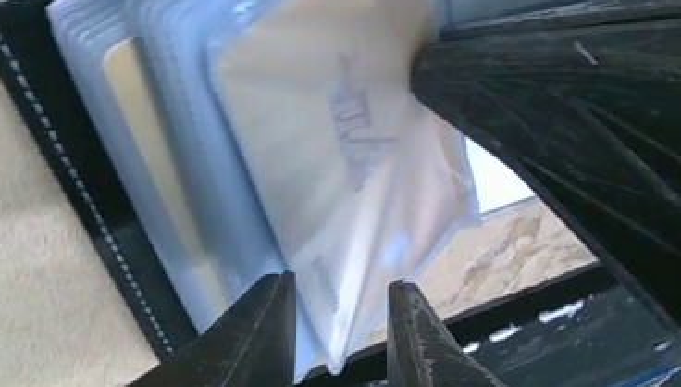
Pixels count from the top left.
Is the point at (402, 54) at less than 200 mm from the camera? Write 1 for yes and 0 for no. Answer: 1
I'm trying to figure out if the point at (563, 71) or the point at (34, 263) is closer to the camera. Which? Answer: The point at (563, 71).
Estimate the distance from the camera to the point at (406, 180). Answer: 184 mm.
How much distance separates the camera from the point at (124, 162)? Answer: 148 mm.
